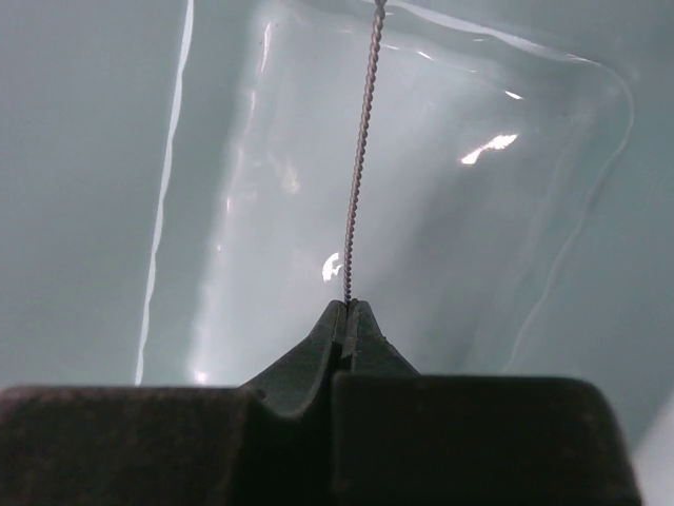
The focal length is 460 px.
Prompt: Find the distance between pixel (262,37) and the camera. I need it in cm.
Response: Pixel (262,37) sits about 23 cm away.

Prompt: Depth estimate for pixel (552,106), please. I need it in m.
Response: Around 0.19 m.

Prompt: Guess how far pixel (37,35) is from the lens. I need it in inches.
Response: Roughly 6 in.

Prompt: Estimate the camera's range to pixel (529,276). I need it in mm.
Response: Pixel (529,276) sits about 206 mm away.

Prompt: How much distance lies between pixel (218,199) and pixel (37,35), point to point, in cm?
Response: Approximately 12 cm.

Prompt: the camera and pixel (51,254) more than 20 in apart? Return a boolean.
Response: false

